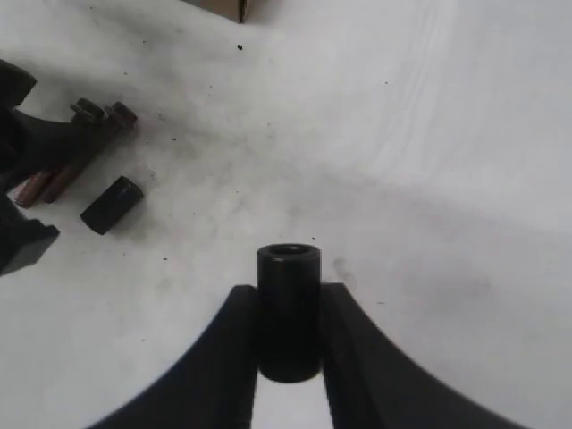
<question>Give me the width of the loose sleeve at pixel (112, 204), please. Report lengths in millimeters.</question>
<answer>18 millimeters.</answer>
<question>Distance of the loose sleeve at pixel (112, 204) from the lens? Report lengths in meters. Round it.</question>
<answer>0.26 meters.</answer>
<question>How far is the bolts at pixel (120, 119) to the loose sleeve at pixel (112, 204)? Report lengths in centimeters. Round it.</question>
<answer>5 centimeters.</answer>
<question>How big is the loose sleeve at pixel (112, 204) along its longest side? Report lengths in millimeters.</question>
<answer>35 millimeters.</answer>
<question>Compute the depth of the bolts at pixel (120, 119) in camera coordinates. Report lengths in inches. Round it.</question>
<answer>10 inches.</answer>
